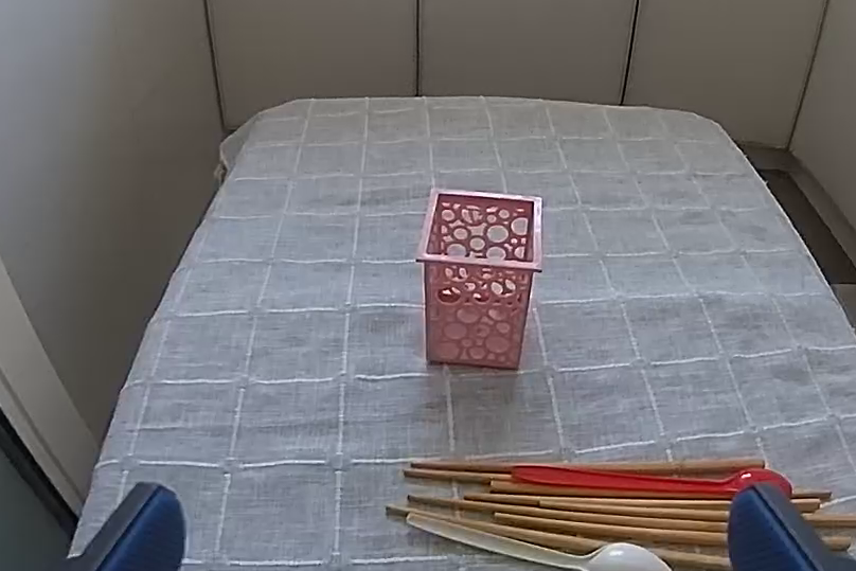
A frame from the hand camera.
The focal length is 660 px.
Taking the pink perforated holder at pixel (481, 293) as the fixed target, in which direction, right or left, must the red spoon at pixel (654, 483) travel within the frame?
(1) left
(2) right

(1) left

is the pink perforated holder at pixel (481, 293) down or up from the white spoon at pixel (590, 564) in the photo? choose one
(1) up
(2) down

(1) up

Taking the pink perforated holder at pixel (481, 293) as the starting point, is the red spoon at pixel (654, 483) up or down in the frame?
(1) up
(2) down

(2) down

I'm curious, is the pink perforated holder at pixel (481, 293) wider than 11 cm?
(1) No
(2) Yes

(1) No

